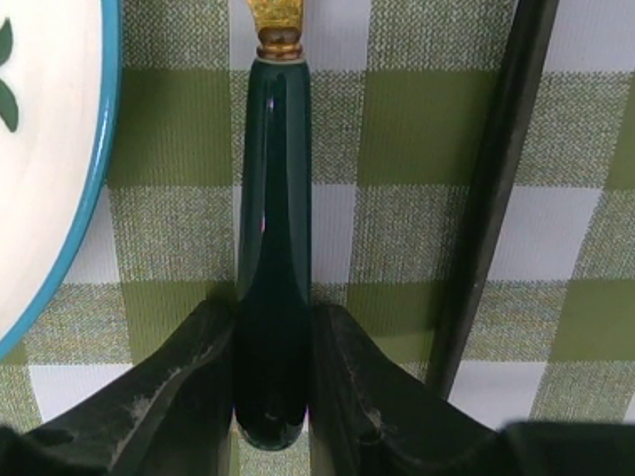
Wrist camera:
Q: In this photo, which way should my eyes move to go from the black spoon at (513, 123) to the gold-bladed knife at (273, 225), left or right?
[A] left
[B] right
A: [A]
Q: After a left-right flip of the image, is the black spoon at (513, 123) to the right or left of the gold-bladed knife at (273, 225)?
[A] right
[B] left
A: [B]
